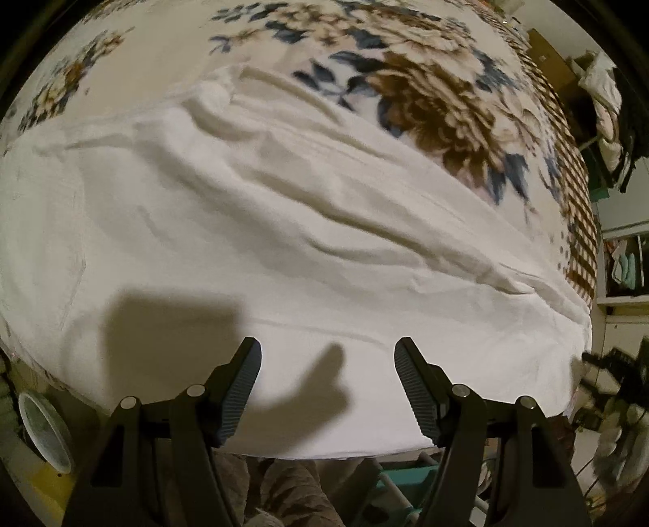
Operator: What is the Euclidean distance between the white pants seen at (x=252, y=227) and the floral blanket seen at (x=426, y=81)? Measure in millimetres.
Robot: 212 mm
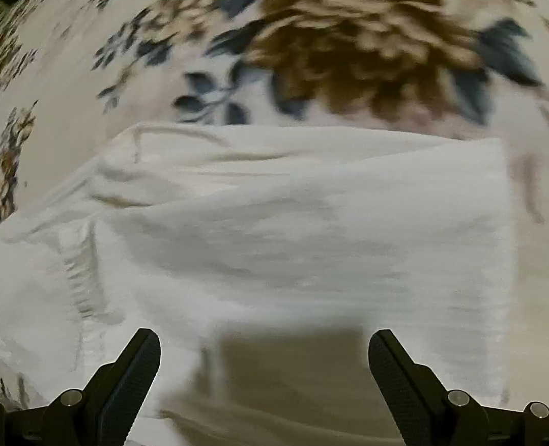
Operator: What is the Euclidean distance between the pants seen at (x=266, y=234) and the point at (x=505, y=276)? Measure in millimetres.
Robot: 141 mm
